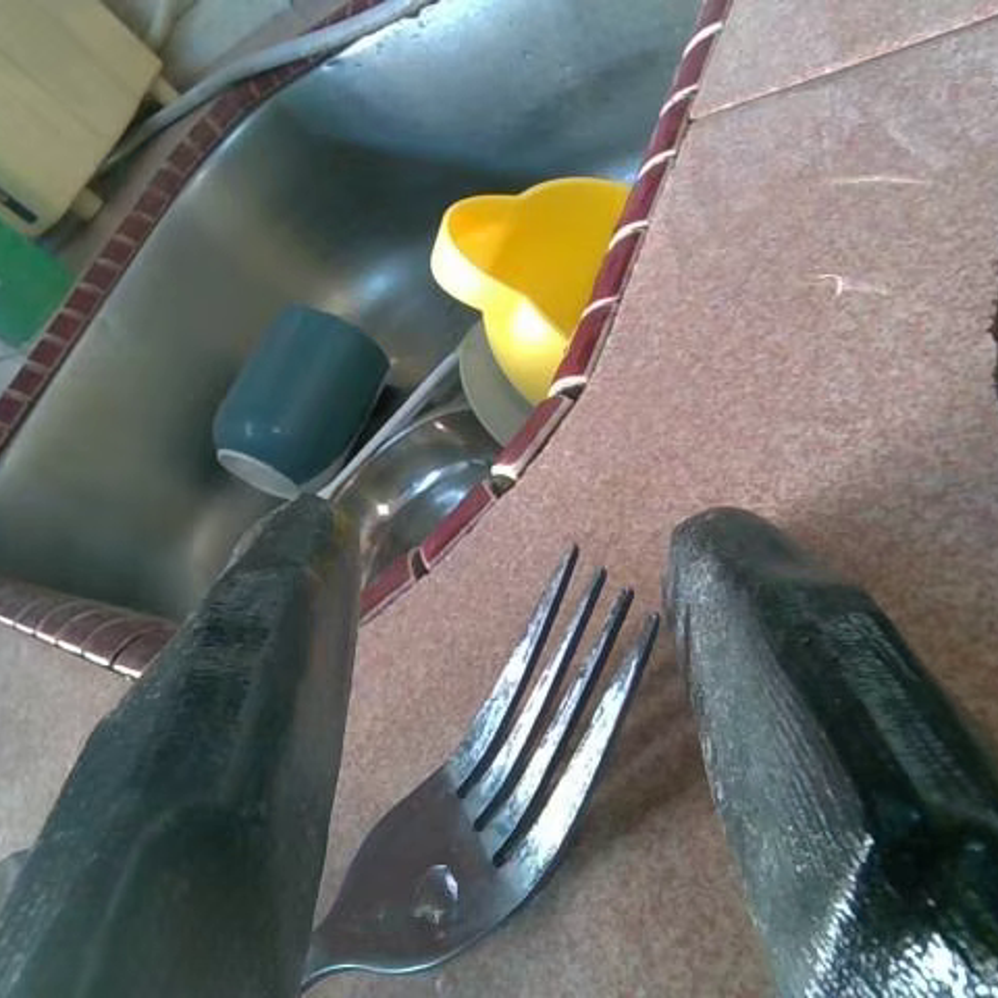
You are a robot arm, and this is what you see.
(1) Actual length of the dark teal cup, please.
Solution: 10.7 cm.
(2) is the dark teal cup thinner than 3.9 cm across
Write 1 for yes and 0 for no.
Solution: 0
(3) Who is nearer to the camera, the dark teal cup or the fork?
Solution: The fork.
